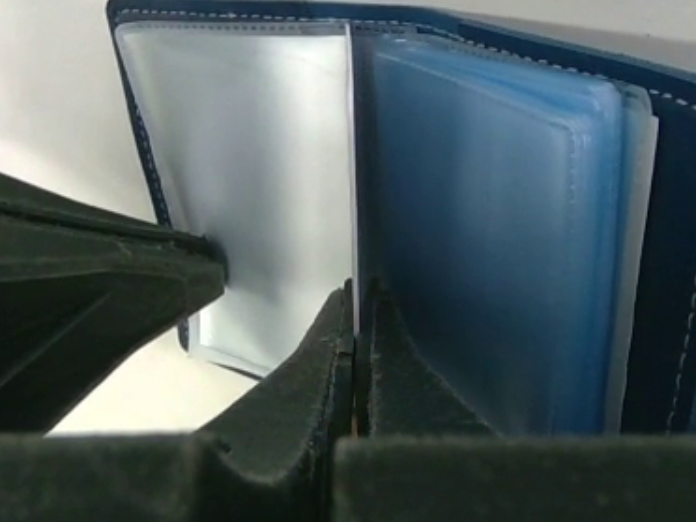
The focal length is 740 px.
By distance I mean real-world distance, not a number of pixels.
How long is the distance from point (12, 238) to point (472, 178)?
8.4 cm

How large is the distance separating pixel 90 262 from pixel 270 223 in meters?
0.045

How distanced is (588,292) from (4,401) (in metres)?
0.121

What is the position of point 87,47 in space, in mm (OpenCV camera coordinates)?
(-71, -59, 202)

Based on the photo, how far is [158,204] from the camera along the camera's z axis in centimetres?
20.1

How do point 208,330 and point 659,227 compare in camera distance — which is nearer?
point 659,227

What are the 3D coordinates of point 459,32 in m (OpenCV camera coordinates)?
(0.021, -0.042, 0.133)

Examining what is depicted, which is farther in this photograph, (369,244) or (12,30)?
(12,30)

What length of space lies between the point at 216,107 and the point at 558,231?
0.092 meters

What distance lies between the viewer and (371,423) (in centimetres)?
8.4

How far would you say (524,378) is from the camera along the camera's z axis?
128 mm

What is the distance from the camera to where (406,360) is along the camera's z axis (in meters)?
0.106

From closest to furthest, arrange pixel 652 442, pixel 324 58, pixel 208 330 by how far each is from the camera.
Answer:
pixel 652 442, pixel 324 58, pixel 208 330

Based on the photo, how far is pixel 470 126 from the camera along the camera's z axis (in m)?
0.120

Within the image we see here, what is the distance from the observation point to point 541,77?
110 millimetres

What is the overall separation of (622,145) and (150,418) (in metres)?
0.206

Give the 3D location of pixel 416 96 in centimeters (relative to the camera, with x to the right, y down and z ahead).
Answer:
(1.2, -2.9, 12.7)

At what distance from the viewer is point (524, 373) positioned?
128mm

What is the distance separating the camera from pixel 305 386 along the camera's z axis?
97mm

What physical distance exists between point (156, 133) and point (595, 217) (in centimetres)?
11.7

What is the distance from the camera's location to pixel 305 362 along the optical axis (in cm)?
10.6

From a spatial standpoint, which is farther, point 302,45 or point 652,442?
point 302,45

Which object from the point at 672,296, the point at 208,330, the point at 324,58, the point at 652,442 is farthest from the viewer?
the point at 208,330
